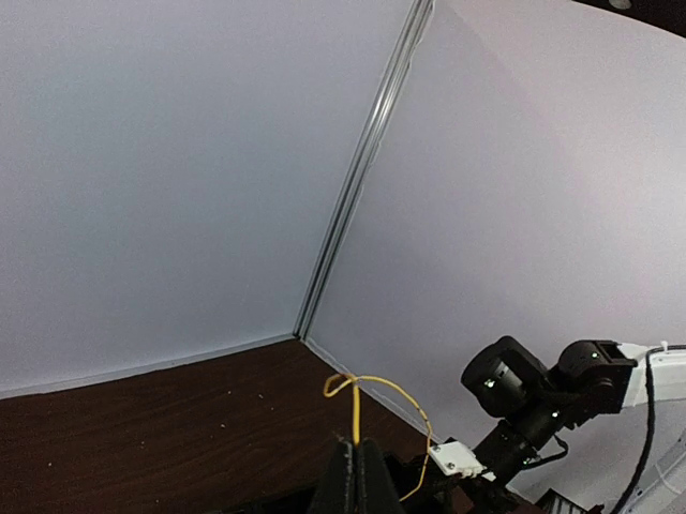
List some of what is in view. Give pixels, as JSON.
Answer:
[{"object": "yellow cable", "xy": [355, 412]}]

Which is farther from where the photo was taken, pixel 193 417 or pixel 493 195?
pixel 493 195

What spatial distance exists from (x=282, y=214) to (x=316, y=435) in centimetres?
42.5

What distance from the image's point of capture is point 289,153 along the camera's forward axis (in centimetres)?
65.2

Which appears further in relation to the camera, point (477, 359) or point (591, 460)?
point (591, 460)

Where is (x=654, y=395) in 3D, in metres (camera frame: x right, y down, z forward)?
(0.311, 0.132, 0.264)

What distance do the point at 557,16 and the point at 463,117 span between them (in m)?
0.314

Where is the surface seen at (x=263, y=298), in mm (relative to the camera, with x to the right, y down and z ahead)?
(-193, 66, 766)

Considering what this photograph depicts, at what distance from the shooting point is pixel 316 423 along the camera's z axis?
0.609m

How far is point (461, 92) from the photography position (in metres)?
0.669

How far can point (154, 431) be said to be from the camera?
1.468 ft

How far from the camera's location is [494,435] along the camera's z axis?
0.341 meters

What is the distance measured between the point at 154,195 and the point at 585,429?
33.68 inches

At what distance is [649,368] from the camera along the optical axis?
0.269 metres

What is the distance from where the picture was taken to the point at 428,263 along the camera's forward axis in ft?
2.391

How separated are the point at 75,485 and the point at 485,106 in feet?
3.020

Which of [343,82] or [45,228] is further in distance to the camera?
[343,82]

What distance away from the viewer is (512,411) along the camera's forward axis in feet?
1.059
